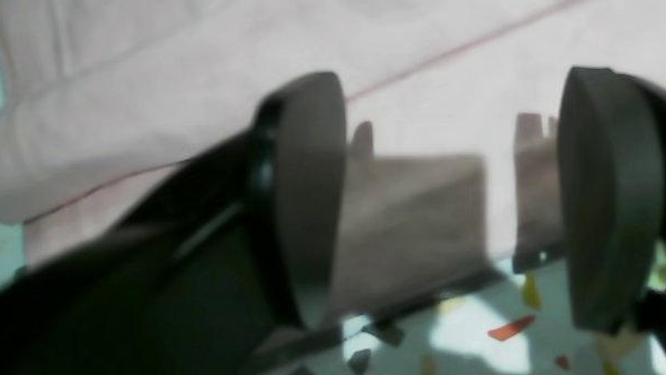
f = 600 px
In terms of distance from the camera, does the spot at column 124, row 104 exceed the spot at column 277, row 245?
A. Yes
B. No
A
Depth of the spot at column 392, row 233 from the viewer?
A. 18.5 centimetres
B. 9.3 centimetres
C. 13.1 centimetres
A
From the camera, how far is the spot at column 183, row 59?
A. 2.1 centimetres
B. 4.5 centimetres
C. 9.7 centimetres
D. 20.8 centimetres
D
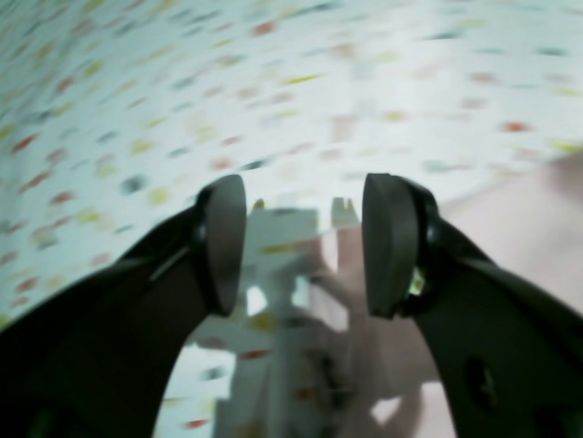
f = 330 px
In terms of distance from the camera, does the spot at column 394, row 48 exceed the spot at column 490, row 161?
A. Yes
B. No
A
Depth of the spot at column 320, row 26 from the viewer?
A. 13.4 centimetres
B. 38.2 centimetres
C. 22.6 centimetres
C
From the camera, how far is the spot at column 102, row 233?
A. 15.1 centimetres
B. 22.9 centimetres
B
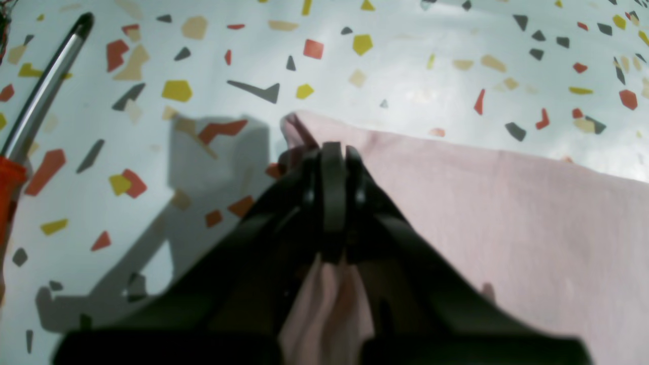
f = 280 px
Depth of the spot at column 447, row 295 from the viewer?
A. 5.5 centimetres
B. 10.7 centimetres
A
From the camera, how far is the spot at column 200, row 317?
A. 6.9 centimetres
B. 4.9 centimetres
B
